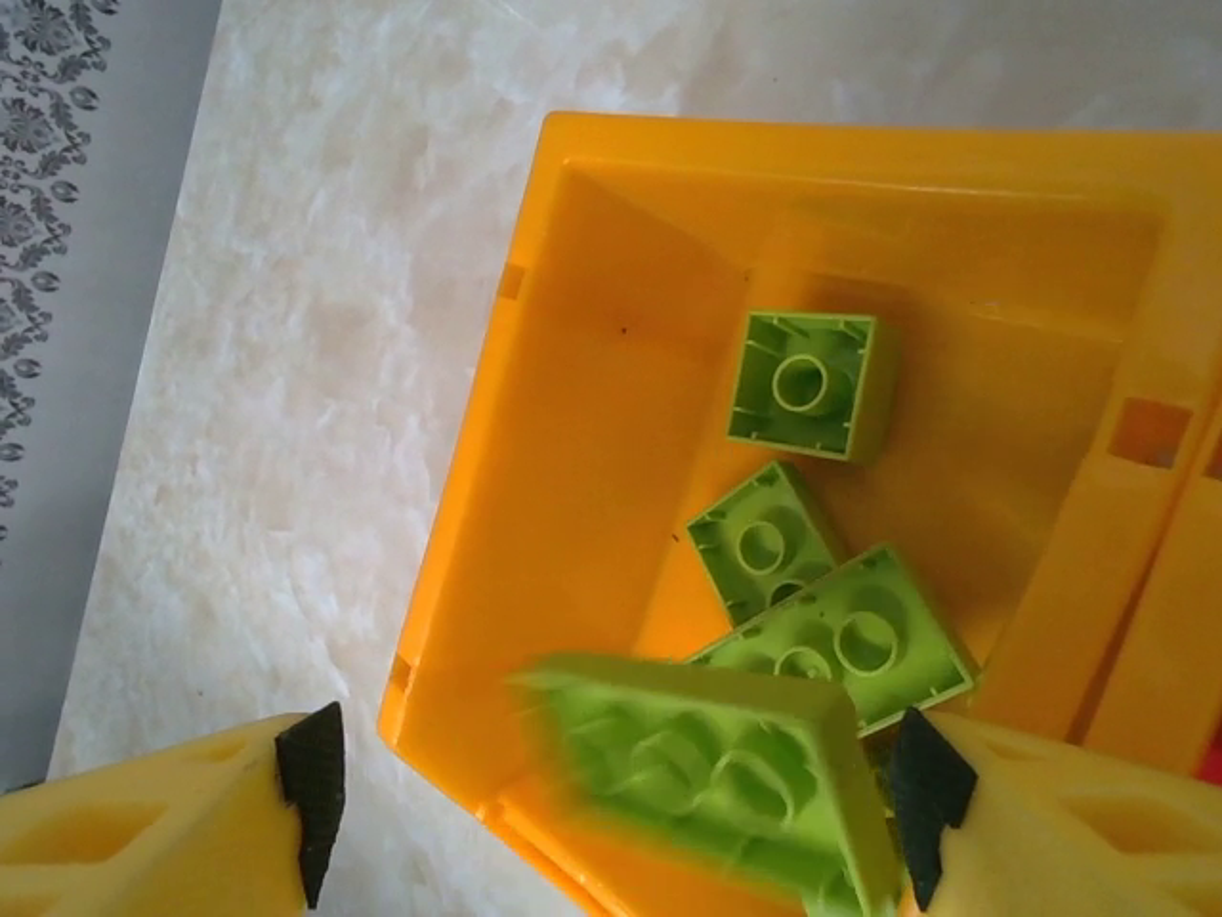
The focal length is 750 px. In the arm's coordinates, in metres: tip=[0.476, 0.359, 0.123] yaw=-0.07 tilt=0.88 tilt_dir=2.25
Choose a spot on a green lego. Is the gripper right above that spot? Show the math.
Green lego: at (816, 373)
Spot straight below the gripper: (859, 682)
Gap right in the picture ~ -0.008 m
Gap up in the picture ~ 0.068 m
Picture right, in the arm's axes = (cos(yaw), sin(yaw)) = (cos(-0.07), sin(-0.07)) = (0.998, -0.070)
Picture up, in the arm's axes = (-sin(yaw), cos(yaw)) = (0.070, 0.998)
Move = gap right * picture right + gap up * picture up = -0.008 * (0.998, -0.070) + 0.068 * (0.070, 0.998) = (-0.003, 0.068) m
Target = tip + move = (0.476, 0.359) + (-0.003, 0.068) = (0.473, 0.427) m
Length of the move = sqrt((-0.003)**2 + 0.068**2) = 0.068 m
Lined up (within 0.02 m)? 0.068 >= 0.02, so no
